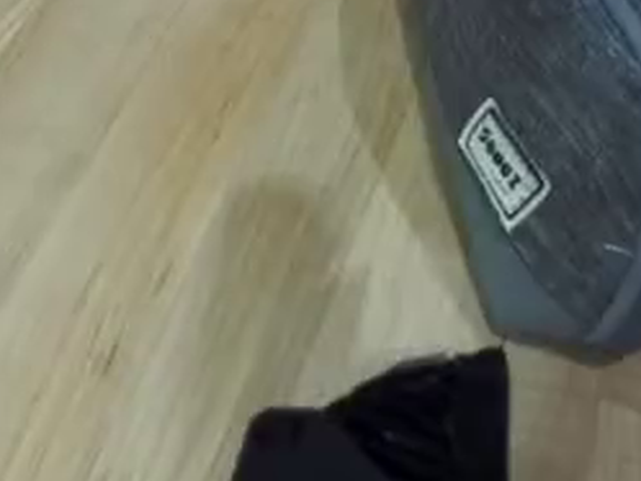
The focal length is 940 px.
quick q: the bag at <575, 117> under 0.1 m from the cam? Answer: No
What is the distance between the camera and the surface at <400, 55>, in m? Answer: 0.363 m
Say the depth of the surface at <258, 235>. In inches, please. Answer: 12.6 in
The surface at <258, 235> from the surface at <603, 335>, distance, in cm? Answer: 11.8 cm
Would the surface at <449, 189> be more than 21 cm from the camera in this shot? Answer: Yes
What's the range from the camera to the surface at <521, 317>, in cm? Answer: 28.8 cm
